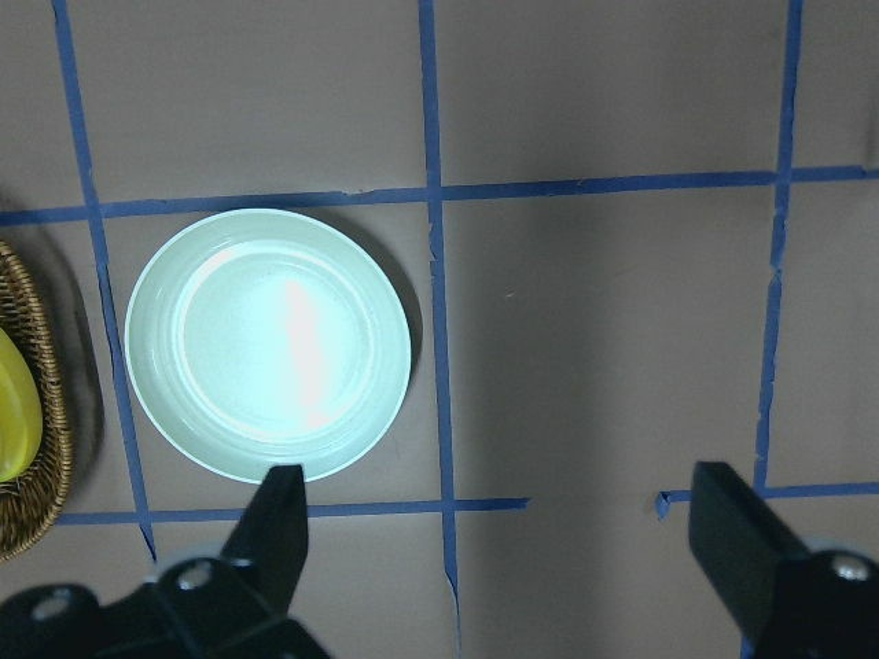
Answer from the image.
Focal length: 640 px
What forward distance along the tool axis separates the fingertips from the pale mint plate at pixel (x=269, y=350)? 11.7 in.
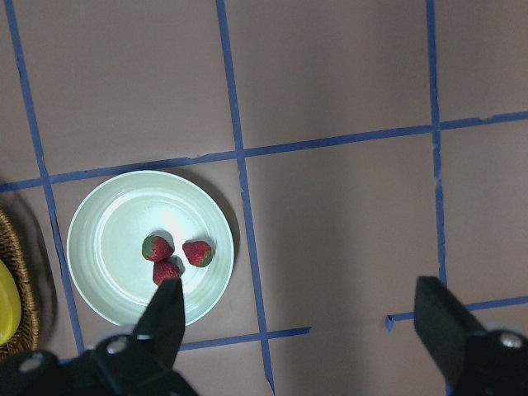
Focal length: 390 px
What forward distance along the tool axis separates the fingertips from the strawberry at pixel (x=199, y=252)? 11.0 in.
